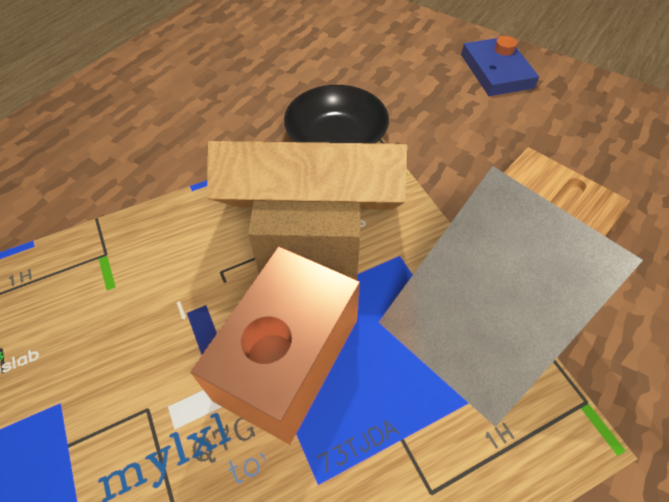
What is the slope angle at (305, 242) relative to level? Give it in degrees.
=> 90°
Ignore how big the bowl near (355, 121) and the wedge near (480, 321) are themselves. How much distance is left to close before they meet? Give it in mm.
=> 133 millimeters
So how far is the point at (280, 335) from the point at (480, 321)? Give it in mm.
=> 152 millimeters
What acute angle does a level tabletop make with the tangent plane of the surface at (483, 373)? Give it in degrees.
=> 42°
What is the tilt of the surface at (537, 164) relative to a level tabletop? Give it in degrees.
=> 0°
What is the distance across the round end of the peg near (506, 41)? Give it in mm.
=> 24 millimeters
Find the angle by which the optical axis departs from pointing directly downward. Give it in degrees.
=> 34°
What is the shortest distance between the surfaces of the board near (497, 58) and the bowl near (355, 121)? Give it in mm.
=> 137 millimeters
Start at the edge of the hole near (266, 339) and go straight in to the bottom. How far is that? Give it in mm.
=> 32 millimeters
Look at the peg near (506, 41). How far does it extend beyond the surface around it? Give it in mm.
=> 11 millimeters
